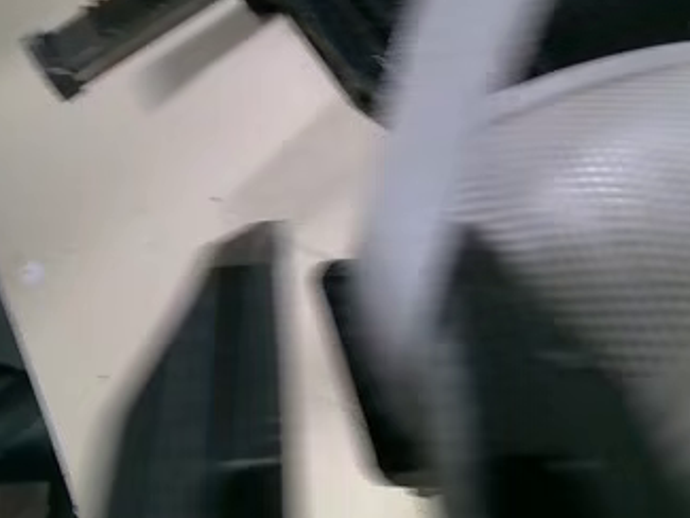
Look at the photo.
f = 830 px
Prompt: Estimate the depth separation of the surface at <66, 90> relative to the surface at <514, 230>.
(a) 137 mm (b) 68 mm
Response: b

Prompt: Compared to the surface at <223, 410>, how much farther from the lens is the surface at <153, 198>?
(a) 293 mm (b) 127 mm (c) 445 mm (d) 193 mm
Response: b

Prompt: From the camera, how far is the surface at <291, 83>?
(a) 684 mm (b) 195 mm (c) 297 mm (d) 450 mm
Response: b

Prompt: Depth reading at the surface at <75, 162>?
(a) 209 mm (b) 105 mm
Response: a

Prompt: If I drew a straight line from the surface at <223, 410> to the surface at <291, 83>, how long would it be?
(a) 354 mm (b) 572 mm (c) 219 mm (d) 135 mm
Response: d

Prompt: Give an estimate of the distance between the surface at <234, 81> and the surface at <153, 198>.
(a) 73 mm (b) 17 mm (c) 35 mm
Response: c

